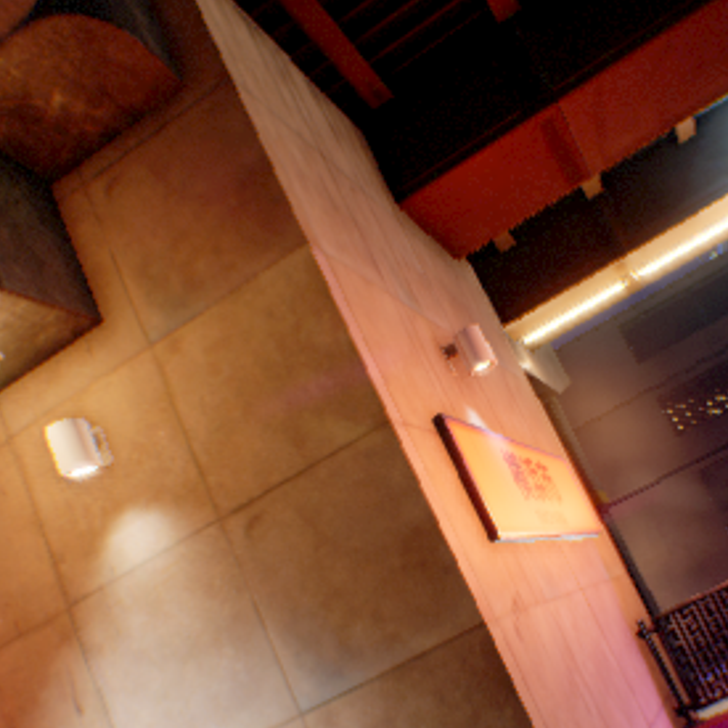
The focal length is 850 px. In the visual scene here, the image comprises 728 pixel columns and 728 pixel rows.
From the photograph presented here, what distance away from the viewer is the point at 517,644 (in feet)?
18.4

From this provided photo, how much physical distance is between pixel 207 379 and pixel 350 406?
1212 mm

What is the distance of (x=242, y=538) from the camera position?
6.24 meters

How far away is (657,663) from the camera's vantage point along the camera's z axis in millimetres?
8992

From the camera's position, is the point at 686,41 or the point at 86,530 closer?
the point at 86,530

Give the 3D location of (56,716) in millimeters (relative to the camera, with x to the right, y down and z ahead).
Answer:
(-2319, 2746, 6665)

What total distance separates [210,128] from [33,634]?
417 centimetres

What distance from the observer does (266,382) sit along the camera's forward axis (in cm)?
638

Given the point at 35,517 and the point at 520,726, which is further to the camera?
the point at 35,517

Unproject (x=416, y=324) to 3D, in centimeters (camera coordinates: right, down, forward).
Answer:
(54, -33, 800)

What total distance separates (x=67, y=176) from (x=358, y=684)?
4732 mm

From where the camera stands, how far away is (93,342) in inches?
281

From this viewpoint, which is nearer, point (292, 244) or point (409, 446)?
point (409, 446)

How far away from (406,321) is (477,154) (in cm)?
311

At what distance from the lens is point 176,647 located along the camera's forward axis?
631 centimetres

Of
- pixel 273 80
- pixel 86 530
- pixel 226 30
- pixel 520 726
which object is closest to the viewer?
pixel 520 726

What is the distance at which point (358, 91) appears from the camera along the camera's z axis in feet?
33.5

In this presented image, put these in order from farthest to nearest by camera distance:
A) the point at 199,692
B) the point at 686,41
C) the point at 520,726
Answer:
1. the point at 686,41
2. the point at 199,692
3. the point at 520,726

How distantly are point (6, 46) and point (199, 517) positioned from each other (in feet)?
11.6

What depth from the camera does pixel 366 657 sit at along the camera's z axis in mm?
5645

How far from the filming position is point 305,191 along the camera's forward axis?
23.3 ft

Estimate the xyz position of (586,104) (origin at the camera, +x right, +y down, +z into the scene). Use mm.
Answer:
(2593, -2910, 9785)

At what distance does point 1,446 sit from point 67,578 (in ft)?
4.20
